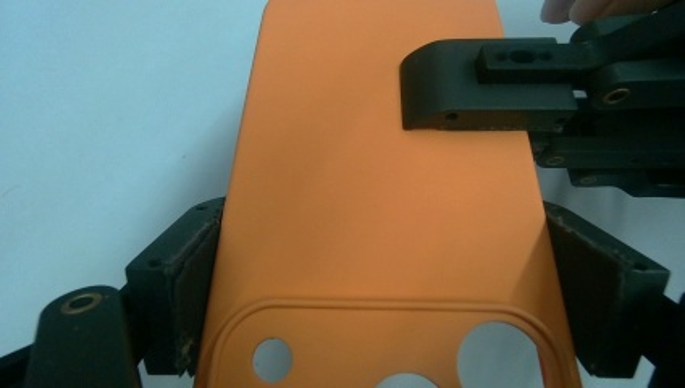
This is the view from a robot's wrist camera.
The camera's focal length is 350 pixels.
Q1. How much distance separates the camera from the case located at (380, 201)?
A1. It's about 7.4 cm away.

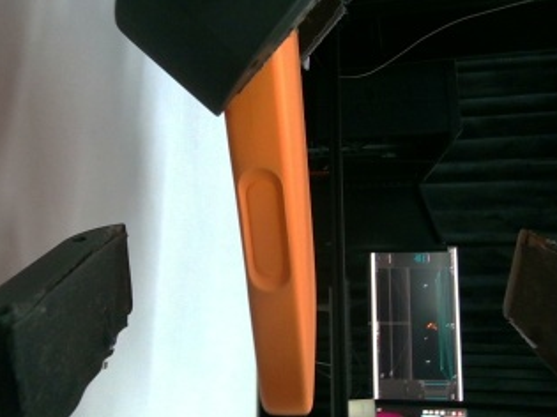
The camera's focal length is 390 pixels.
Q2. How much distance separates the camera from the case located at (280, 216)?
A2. It's about 7.2 cm away.

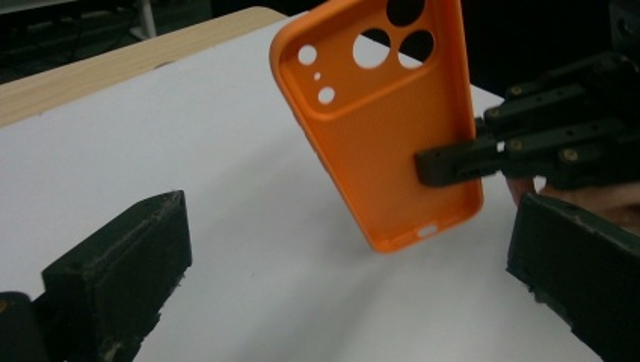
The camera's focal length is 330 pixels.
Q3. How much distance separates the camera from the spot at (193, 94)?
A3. It's about 34.0 cm away.

